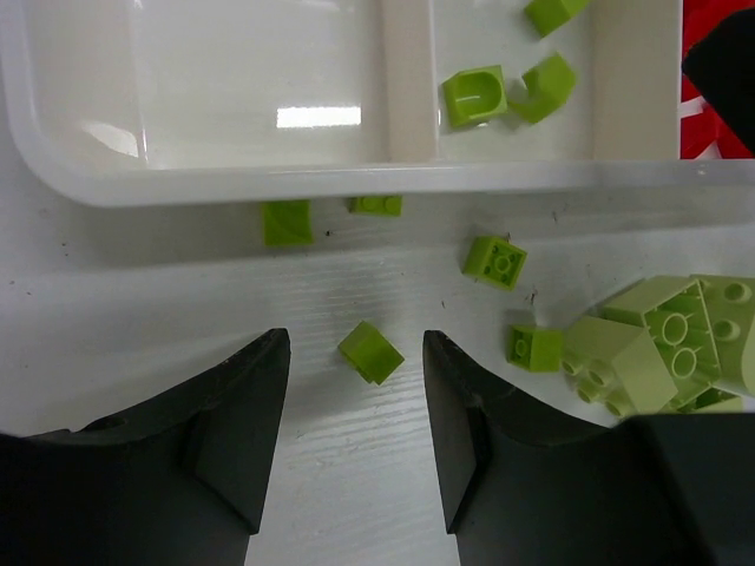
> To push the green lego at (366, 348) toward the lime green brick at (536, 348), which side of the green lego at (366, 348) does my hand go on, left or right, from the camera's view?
left
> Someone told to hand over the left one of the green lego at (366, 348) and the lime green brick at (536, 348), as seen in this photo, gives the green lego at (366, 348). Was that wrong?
no
